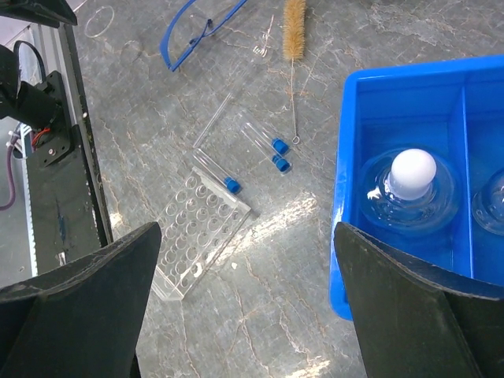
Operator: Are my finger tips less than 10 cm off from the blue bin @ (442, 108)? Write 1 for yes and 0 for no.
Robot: 0
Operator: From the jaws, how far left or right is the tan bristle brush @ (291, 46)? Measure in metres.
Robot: 0.055 m right
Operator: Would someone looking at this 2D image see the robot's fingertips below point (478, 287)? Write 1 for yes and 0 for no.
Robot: 0
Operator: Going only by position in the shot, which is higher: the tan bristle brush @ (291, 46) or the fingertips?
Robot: the tan bristle brush @ (291, 46)
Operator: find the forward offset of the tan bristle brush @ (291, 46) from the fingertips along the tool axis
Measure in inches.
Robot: ~11.8 in
